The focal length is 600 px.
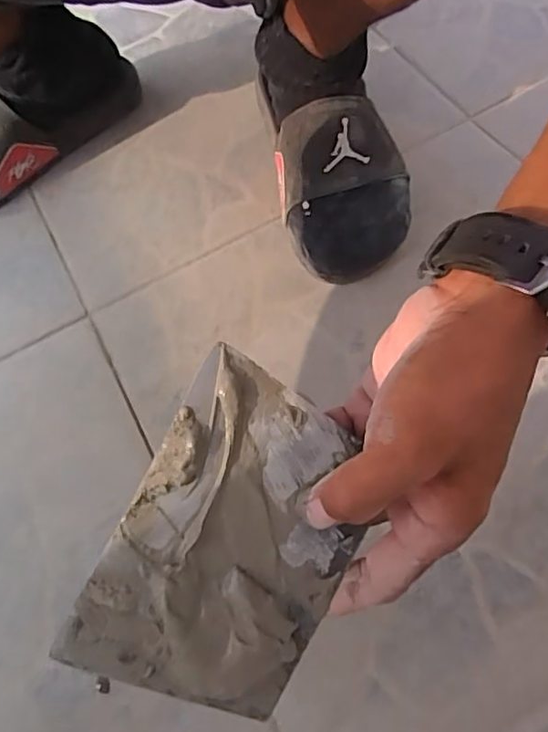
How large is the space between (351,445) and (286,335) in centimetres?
23.1

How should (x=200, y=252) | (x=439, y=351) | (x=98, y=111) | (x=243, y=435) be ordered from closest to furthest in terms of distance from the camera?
(x=439, y=351)
(x=243, y=435)
(x=200, y=252)
(x=98, y=111)

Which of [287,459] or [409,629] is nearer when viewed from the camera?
[287,459]

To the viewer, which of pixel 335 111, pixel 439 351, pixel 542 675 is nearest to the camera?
pixel 439 351

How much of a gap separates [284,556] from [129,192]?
16.56 inches

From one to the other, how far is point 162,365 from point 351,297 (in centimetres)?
16.2

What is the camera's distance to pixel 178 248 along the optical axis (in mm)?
530

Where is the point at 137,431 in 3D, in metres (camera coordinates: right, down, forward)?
(-0.104, 0.049, 0.456)

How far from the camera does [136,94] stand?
60.4cm

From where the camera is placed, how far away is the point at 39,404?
0.479 metres

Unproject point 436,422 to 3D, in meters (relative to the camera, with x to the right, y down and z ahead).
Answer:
(0.056, 0.019, 0.206)

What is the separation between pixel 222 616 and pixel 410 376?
122 mm

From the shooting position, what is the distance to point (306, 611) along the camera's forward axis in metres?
0.257

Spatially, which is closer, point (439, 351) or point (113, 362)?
point (439, 351)

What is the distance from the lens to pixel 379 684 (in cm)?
36.0

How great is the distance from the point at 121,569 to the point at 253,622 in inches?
2.23

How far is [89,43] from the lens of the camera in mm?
547

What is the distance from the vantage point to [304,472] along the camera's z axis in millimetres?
250

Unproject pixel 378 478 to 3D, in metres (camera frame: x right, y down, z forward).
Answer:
(0.037, 0.039, 0.213)

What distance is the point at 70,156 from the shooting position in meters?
0.581

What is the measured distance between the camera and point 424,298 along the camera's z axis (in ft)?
0.795

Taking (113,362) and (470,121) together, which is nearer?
(113,362)

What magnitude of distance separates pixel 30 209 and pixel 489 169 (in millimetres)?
426
